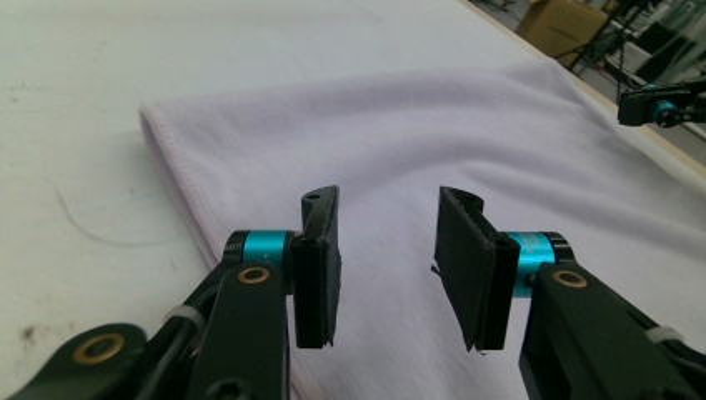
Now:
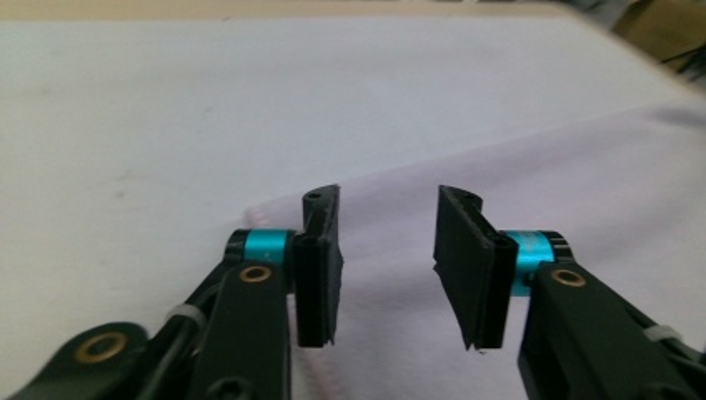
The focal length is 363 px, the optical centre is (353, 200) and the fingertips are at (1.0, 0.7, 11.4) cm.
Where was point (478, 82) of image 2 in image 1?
[362, 38]
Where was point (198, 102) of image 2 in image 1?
[94, 36]
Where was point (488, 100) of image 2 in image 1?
[369, 52]
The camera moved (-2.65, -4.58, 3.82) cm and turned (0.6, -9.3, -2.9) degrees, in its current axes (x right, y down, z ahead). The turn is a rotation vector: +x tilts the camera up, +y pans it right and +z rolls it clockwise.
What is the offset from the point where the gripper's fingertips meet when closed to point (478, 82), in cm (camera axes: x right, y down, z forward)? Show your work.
Match in image 1: (362, 38)
Lens distortion: small
With the camera's turn undone = (362, 38) rotated by (-0.6, 9.3, 2.9) degrees = (430, 42)
Parallax in x = 430 - 478 = -48 px
Pixels from centre = 430 - 353 = 77 px
Depth = (focal length * move right - pixels from centre * move ahead) / parallax = (363 * (-2.65) - 77 * 3.82) / (-48) = (-961.95 - 294.14) / (-48) = -1256.09 / (-48) = 26.2 cm
Right of the camera = (x - centre x) * depth / focal length = (478 - 353) * 26.2 / 363 = 9.0 cm
Down from the camera = (y - centre y) * depth / focal length = (82 - 200) * 26.2 / 363 = -8.5 cm
From the fingertips = (right, down, depth) - fingertips = (9.0, -8.5, 26.2) - (1.0, 0.7, 11.4) = (8.0, -9.2, 14.8) cm
If I closed now, would that point be between the fingertips? no
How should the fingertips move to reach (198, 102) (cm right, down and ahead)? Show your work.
Match in image 1: (94, 36)
Lens distortion: small
With the camera's turn undone = (94, 36) rotated by (-0.6, 9.3, 2.9) degrees = (183, 45)
Parallax in y = 45 - 102 = -57 px
Pixels from centre = 45 - 200 = -155 px
Depth = (focal length * move down - pixels from centre * move ahead) / parallax = (363 * (-4.58) - (-155) * 3.82) / (-57) = (-1662.54 - (-592.1)) / (-57) = -1070.44 / (-57) = 18.8 cm
Right of the camera = (x - centre x) * depth / focal length = (198 - 353) * 18.8 / 363 = -8.0 cm
Down from the camera = (y - centre y) * depth / focal length = (102 - 200) * 18.8 / 363 = -5.1 cm
From the fingertips = (right, down, depth) - fingertips = (-8.0, -5.1, 18.8) - (1.0, 0.7, 11.4) = (-9.0, -5.8, 7.4) cm
If I closed now, would that point be between the fingertips? no
